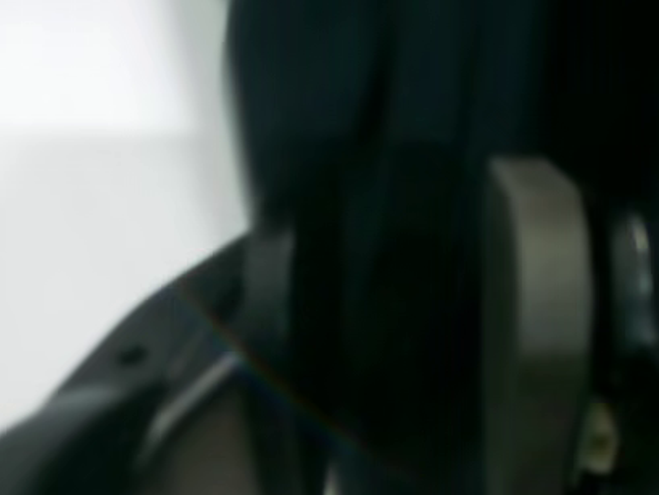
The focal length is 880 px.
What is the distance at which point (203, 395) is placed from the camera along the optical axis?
83 mm

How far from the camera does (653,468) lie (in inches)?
3.21

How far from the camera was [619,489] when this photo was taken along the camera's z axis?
8.9cm

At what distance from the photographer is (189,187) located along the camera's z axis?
0.140 m

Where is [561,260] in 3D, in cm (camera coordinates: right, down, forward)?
(2.3, 0.1, 8.5)

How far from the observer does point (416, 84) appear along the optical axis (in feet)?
0.411

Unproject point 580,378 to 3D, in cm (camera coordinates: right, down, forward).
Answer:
(2.5, 1.3, 8.5)

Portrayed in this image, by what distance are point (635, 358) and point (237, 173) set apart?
0.075m

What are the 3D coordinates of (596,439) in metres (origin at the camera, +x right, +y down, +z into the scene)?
(0.028, 0.020, 0.089)

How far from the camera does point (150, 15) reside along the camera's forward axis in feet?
0.437

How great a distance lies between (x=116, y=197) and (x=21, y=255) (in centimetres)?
1.7

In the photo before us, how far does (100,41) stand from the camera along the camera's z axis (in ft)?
0.441

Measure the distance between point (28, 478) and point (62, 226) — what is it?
0.077 metres

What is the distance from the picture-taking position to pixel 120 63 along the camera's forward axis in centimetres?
13.5

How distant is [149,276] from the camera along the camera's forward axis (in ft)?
0.472
